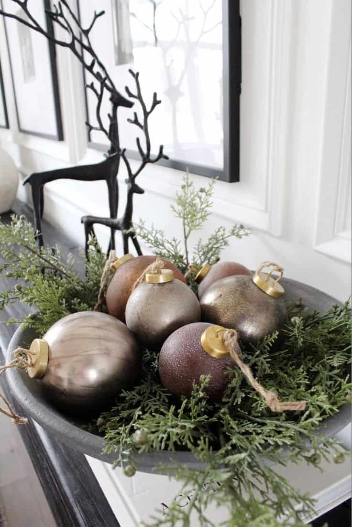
Measured from the camera, the gold ornament cap seen at 38,358 is 65.6 centimetres away.
Measured from the camera, the black metal reindeer figurine seen at 132,175 is 108.0 centimetres away.
Measured from the camera, the twine string seen at 254,382 is 58.9 centimetres away.
